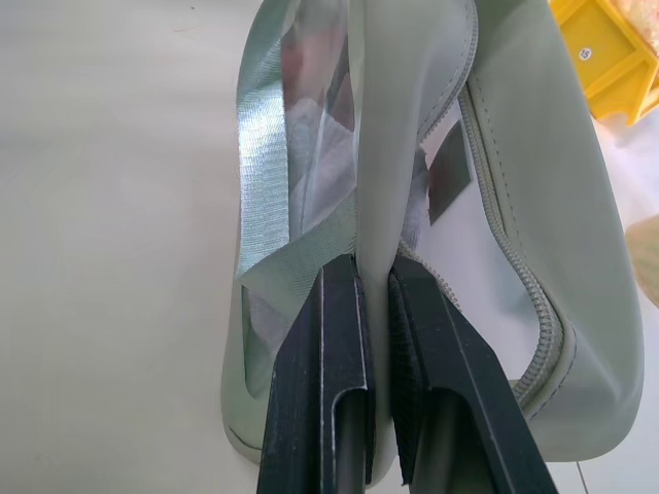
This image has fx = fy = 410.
The spot at pixel (355, 320) — depth? In centimeters, please. A rough figure will do. Reply in plain English.
Roughly 7 centimeters from the viewpoint.

How far is the spot at pixel (636, 55) beyond the spot at pixel (273, 286) as seen from the camera? In centimeters, please. A rough figure will do. Reply in plain English.
The spot at pixel (636, 55) is 29 centimeters farther back.

Would you say the spot at pixel (634, 295) lies more than 20 centimeters from where the camera is? True or false?
False.

Work out how far the spot at pixel (552, 245) is from the camera's viewpoint. In centimeters, please. A rough figure will do. Reply in plain English.
The spot at pixel (552, 245) sits about 10 centimeters away.

How far off is the spot at pixel (146, 248) from whoever took this picture? In centimeters, please. A rough figure will do. Reply in plain English.
The camera is 21 centimeters from the spot at pixel (146, 248).

What's the z-distance of the spot at pixel (575, 105) from the camera? In centimeters, please. A rough figure will do. Reply in plain English.
11 centimeters or so.

what is distance between the spot at pixel (355, 320) and the spot at pixel (634, 295)
In centimeters, please. A rough figure will do. Reply in plain English.
roughly 8 centimeters

